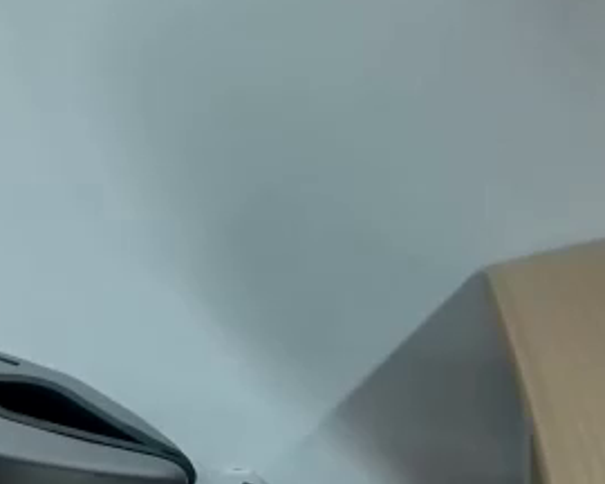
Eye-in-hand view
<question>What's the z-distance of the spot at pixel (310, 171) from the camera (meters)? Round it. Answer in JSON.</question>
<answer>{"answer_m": 0.34}</answer>
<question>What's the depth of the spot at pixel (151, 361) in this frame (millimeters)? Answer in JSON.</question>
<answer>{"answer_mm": 526}</answer>
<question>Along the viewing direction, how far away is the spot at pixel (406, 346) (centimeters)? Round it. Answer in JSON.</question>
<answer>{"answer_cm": 38}</answer>
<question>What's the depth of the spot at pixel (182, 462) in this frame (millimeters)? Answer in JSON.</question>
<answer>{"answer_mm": 104}</answer>
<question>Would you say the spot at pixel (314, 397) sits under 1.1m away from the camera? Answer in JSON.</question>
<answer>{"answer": true}</answer>
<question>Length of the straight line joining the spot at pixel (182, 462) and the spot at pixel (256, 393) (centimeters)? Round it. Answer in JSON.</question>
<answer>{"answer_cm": 41}</answer>
